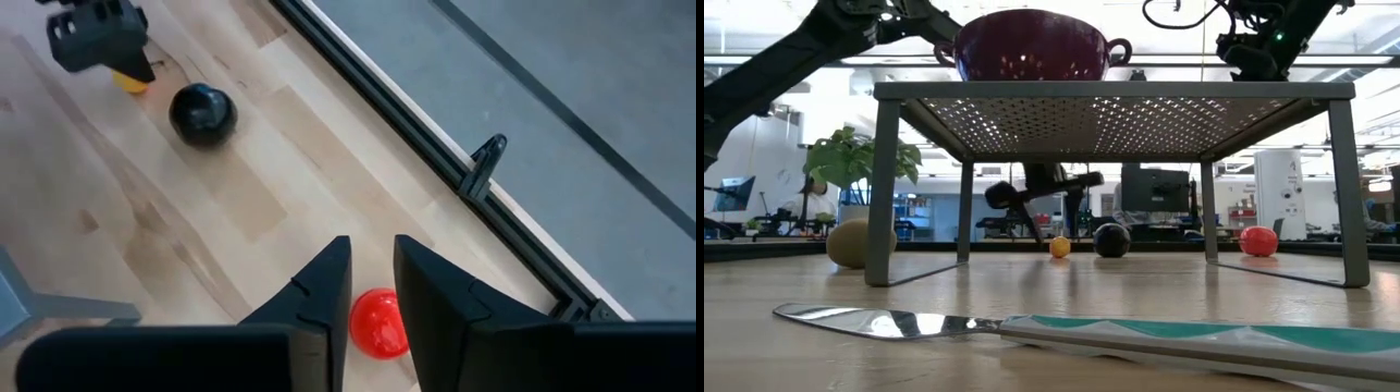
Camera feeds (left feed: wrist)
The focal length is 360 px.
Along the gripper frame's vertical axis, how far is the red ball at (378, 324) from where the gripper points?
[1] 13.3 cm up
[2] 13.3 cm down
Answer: [2] 13.3 cm down
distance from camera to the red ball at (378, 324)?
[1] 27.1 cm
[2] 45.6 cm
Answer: [1] 27.1 cm
